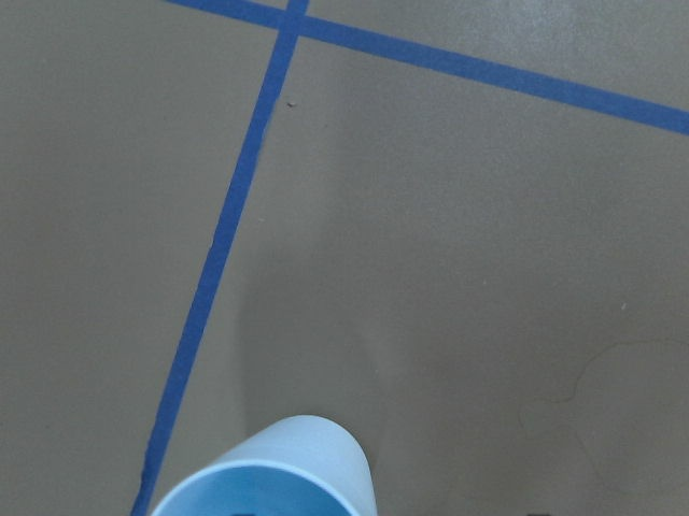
Query: Quick one: depth of point <388, 384>? [cm] Use a full sentence.
Result: The scene depth at point <388, 384> is 22.7 cm.
Query: Quick one: depth of point <32, 331>? [cm] Use a full sentence.
Result: The scene depth at point <32, 331> is 24.8 cm.
Query: Quick one: depth of point <548, 52>? [cm] Use a full sentence.
Result: The scene depth at point <548, 52> is 22.2 cm.
Query: Quick one: depth of point <97, 233>? [cm] Use a full sentence.
Result: The scene depth at point <97, 233> is 24.5 cm.
Query: Quick one: depth of point <546, 500>? [cm] Use a full sentence.
Result: The scene depth at point <546, 500> is 21.8 cm.
Query: Quick one: depth of point <26, 471>? [cm] Use a full sentence.
Result: The scene depth at point <26, 471> is 24.7 cm.
Query: Give me the depth of point <552, 200>. [cm] Use a full sentence.
Result: From the lens, point <552, 200> is about 22.1 cm away.
